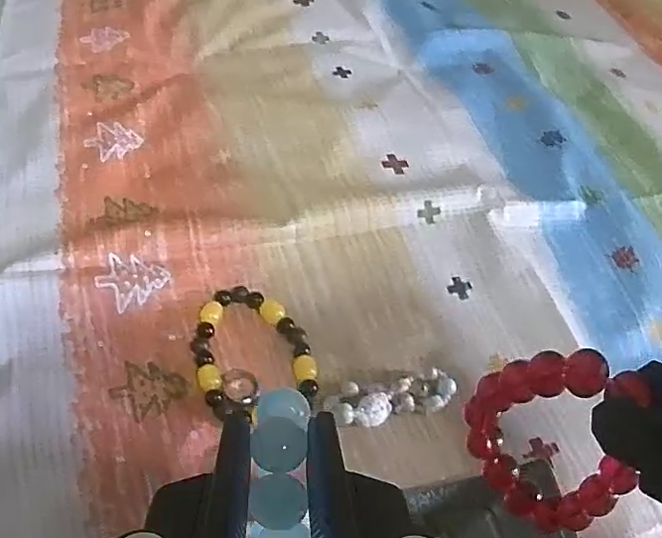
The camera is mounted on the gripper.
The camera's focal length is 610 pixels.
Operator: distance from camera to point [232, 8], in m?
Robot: 0.531 meters
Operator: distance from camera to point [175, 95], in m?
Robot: 0.449 meters
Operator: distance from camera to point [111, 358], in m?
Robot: 0.309 meters
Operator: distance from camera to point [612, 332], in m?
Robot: 0.371 meters
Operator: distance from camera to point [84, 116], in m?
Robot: 0.419 meters
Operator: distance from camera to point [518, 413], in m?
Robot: 0.320 meters
